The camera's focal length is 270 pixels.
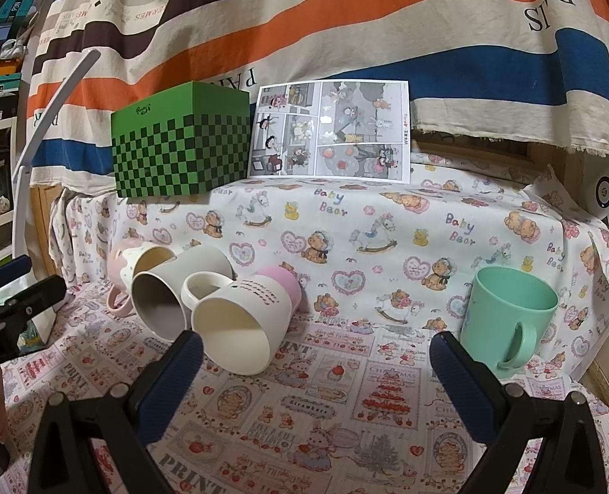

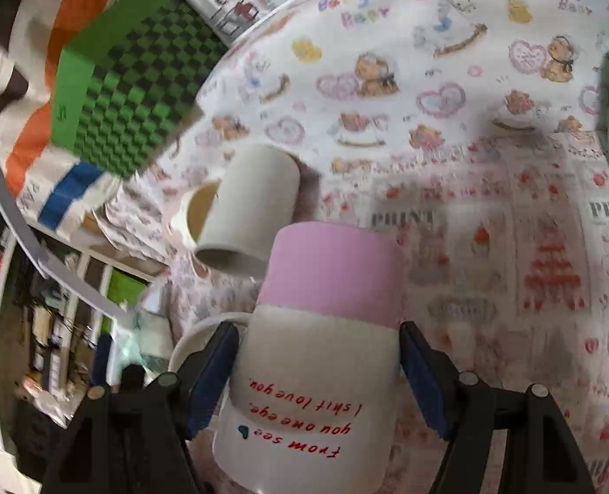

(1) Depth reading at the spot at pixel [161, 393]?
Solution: Somewhere near 0.065 meters.
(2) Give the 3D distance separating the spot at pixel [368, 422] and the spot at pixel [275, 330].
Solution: Looks like 0.045 meters.
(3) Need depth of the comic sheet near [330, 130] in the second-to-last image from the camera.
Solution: Maybe 0.340 meters.
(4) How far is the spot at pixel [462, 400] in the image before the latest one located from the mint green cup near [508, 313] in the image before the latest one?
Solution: Close to 0.144 meters.
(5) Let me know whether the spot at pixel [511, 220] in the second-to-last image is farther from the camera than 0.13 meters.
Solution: Yes.
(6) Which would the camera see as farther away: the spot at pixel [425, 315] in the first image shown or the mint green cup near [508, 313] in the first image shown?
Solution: Looks like the spot at pixel [425, 315] in the first image shown.
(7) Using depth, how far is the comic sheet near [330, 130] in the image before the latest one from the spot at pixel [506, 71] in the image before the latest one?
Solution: Best guess: 0.242 meters.
